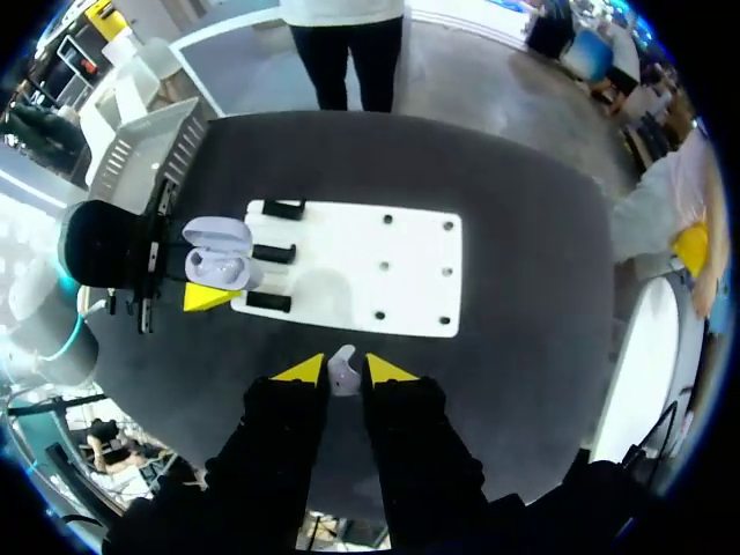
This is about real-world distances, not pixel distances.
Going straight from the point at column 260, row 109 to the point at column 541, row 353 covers 1711 millimetres.
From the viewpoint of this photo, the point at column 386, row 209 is 307 millimetres away.
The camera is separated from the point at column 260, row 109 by 1214 millimetres.
